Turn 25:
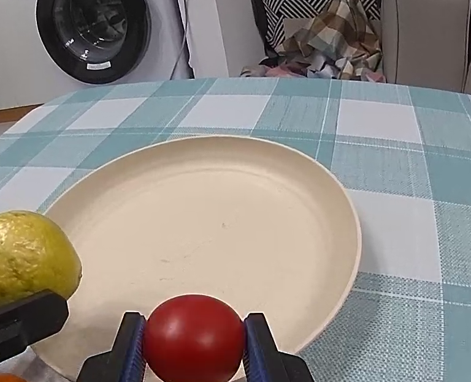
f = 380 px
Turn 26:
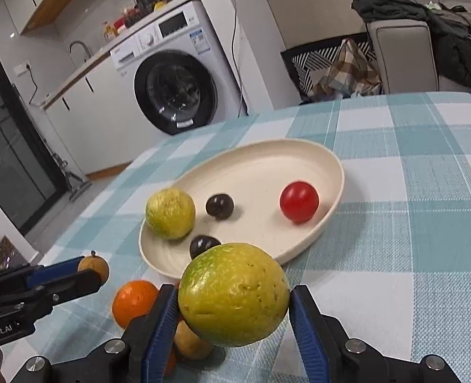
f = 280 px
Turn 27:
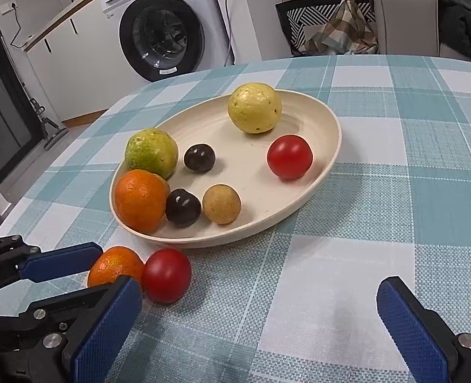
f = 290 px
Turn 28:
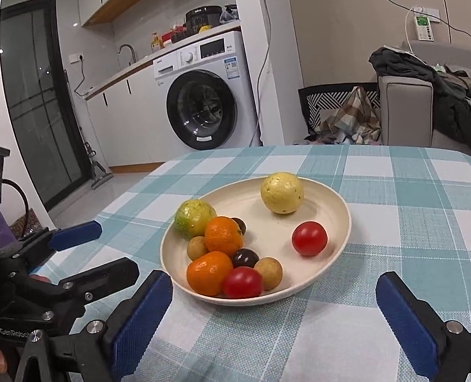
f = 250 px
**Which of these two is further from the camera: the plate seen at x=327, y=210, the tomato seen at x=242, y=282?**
the plate

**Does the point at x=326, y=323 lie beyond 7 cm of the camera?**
yes

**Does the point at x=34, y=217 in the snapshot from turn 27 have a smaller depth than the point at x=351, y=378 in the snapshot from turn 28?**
no

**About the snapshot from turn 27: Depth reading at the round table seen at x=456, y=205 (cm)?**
14.8 cm

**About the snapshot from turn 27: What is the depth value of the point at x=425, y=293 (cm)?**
11.9 cm

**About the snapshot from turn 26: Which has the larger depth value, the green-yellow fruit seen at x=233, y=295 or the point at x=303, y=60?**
the point at x=303, y=60

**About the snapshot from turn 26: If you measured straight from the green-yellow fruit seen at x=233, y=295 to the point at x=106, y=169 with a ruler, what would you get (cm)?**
232.3 cm

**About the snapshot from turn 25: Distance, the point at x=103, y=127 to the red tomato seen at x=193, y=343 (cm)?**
33.8 cm

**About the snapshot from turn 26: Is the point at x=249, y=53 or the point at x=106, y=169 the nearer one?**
the point at x=249, y=53

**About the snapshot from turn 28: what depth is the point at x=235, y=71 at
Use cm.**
115.3 cm

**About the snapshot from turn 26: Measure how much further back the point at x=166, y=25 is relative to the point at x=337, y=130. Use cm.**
77.9 cm

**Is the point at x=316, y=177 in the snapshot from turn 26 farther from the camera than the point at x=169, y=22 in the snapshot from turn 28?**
no

